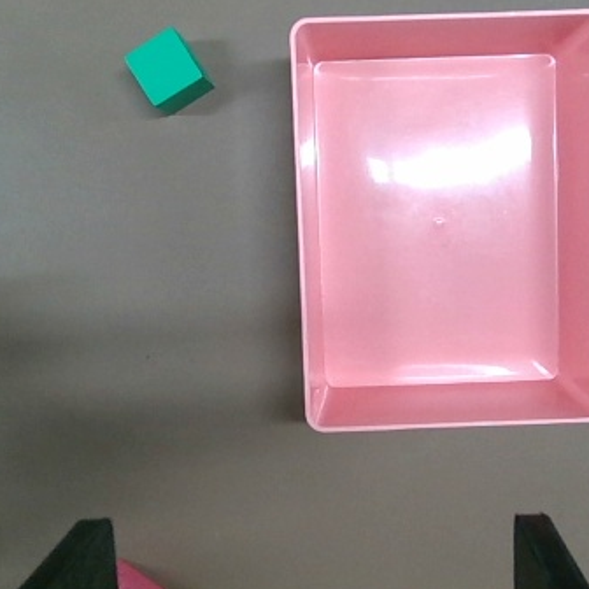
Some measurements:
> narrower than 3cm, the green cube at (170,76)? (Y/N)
N
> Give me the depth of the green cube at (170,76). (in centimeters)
56.5cm
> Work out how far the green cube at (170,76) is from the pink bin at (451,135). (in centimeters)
24.8cm
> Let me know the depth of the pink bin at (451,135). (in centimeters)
61.3cm
